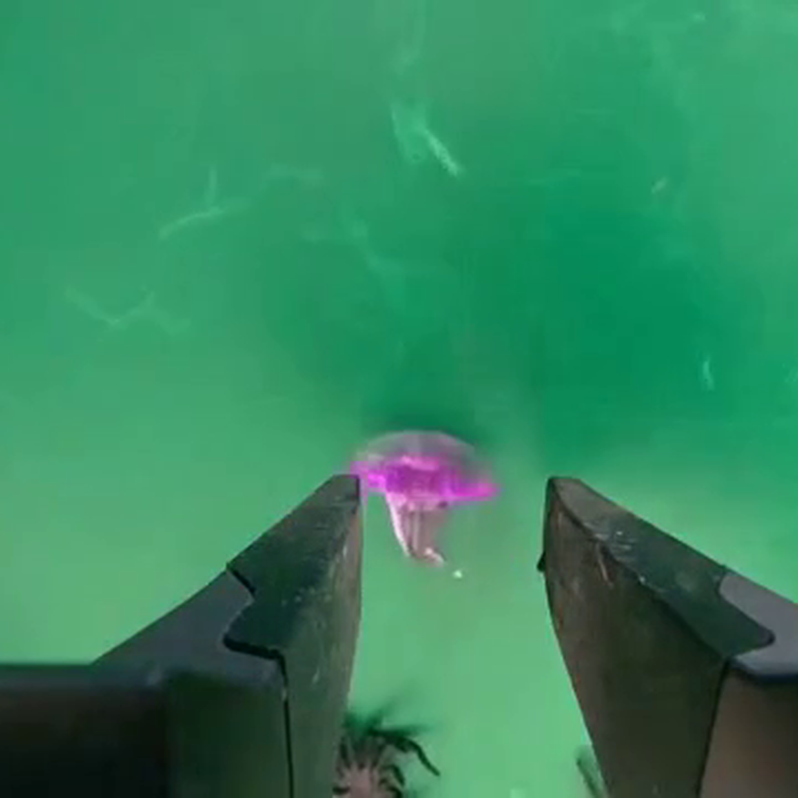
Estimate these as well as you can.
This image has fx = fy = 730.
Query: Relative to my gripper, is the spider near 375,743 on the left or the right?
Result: left
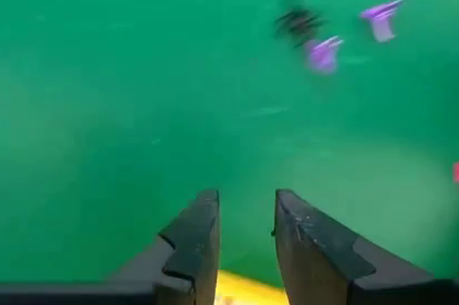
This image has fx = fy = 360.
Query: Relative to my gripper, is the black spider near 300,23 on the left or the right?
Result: right
